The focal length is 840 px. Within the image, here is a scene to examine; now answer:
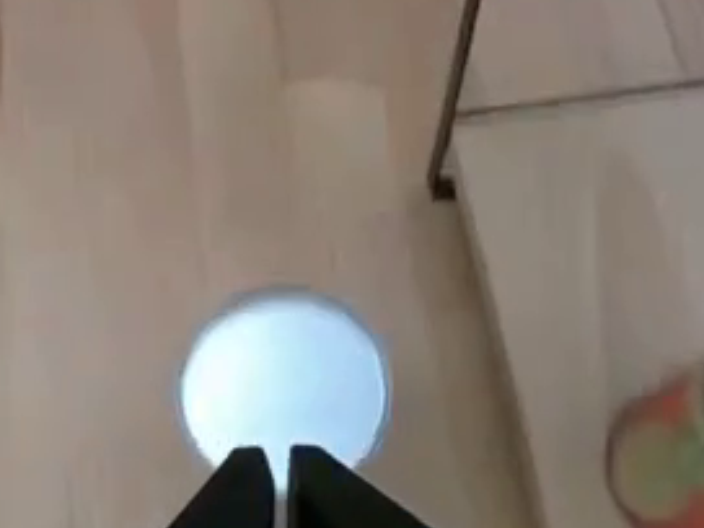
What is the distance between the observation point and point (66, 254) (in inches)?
14.85

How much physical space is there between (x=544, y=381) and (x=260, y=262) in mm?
134

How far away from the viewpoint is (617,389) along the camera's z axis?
323 mm

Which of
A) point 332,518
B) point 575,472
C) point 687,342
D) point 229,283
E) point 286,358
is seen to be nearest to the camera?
point 332,518

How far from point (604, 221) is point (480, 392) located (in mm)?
84

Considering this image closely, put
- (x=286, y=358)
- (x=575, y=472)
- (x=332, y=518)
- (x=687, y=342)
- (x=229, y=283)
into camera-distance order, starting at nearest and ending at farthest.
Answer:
(x=332, y=518)
(x=286, y=358)
(x=575, y=472)
(x=687, y=342)
(x=229, y=283)

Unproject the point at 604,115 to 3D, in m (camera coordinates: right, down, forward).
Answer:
(0.101, -0.060, 0.375)

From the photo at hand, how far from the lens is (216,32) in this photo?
0.436 m

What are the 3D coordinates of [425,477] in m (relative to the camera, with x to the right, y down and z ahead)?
(0.029, 0.088, 0.348)

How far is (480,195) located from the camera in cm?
35.4

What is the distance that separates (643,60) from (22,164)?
1.004ft

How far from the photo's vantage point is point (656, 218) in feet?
1.165

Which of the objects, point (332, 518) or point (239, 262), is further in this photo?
point (239, 262)

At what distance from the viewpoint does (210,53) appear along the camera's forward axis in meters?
0.430

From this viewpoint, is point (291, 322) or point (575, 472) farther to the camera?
point (575, 472)

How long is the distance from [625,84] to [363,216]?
14.5 centimetres

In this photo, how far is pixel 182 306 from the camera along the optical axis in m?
0.371

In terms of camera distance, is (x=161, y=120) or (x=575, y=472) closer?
(x=575, y=472)

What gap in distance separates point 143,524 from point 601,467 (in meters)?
0.176

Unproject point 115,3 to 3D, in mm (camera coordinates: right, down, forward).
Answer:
(-126, -138, 440)

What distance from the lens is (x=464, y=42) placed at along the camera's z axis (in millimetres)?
337

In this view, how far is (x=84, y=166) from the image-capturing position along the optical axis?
397mm

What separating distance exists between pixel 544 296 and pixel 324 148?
132 mm
